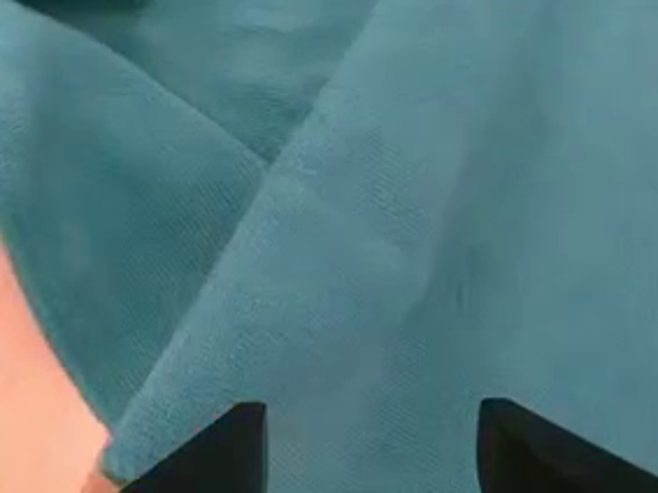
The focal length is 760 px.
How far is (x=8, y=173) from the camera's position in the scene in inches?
6.38

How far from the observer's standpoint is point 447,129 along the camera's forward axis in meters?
0.175

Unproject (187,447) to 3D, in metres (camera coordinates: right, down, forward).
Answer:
(-0.016, 0.023, 0.085)

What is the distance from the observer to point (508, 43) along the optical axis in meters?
0.186

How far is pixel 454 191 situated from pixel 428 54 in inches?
1.29

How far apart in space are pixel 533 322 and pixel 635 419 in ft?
0.102

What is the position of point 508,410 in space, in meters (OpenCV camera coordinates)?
(0.024, 0.022, 0.101)

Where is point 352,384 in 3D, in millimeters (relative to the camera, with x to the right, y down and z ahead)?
(5, 29, 158)

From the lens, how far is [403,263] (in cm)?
16.5

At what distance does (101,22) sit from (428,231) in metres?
0.096

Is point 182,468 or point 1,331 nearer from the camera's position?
point 182,468

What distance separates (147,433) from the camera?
5.74 inches

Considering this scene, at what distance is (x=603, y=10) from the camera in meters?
0.199

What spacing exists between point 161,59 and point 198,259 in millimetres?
55

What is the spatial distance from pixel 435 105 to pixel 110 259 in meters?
0.081

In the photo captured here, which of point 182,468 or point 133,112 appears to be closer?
point 182,468

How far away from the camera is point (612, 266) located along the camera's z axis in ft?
0.587

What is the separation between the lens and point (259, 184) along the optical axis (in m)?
0.171

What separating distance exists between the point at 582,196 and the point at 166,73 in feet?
0.345

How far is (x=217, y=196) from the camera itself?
17.0 centimetres
